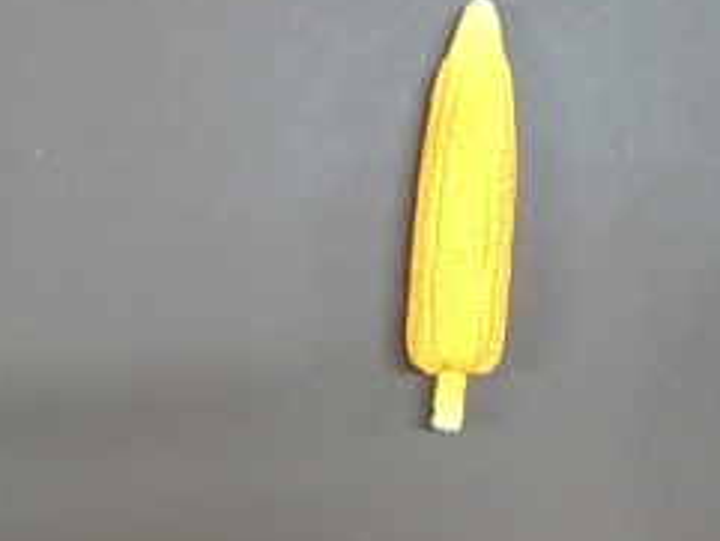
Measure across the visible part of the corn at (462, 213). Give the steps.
True size ≈ 4.8 cm
Edge pixels: (415, 209), (513, 218)
Size in the image = √((513 - 415)² + (218 - 209)²) = 98 px
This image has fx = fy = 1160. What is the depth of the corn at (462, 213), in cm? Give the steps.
Distance = focal length × true size / size in the image = 1160 × 4.8 / 98 = 56.8 cm
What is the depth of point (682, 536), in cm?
61.9
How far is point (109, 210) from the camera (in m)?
0.586
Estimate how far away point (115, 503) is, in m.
0.615
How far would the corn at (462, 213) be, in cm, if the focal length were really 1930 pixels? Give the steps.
Distance = focal length × true size / size in the image = 1930 × 4.8 / 98 = 94.5 cm
